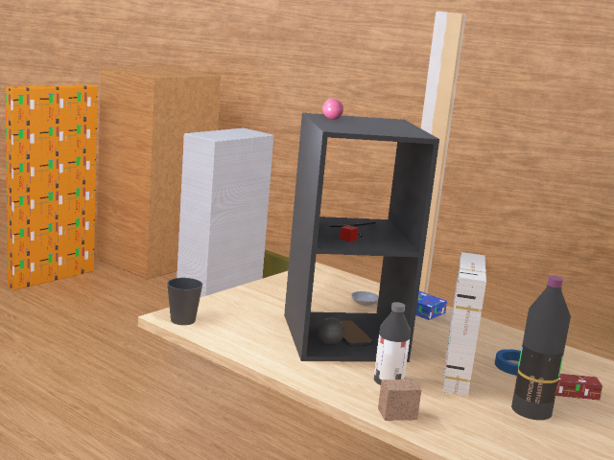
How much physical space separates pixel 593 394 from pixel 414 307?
453mm

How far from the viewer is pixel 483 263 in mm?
1902

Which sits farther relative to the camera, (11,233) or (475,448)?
(11,233)

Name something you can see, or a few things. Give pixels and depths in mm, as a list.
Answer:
- cup (183, 300): 2065 mm

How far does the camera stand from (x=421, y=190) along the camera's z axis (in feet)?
6.312

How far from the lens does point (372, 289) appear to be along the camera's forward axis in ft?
8.148

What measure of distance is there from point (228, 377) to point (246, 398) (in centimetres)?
18.9

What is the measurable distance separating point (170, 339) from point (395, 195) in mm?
686

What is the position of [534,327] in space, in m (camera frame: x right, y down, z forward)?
(0.482, 0.206, 1.731)

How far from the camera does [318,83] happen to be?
16.037ft

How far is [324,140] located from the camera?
1.807 meters

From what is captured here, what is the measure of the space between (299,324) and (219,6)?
3.304m

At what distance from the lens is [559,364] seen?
5.740ft

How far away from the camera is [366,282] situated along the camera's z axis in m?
2.547

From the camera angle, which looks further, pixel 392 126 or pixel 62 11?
pixel 62 11

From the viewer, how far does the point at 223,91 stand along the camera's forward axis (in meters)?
4.983

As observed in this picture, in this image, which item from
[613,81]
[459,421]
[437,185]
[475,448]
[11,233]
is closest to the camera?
[475,448]

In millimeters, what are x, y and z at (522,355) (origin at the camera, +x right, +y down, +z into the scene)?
(466, 271, 1772)
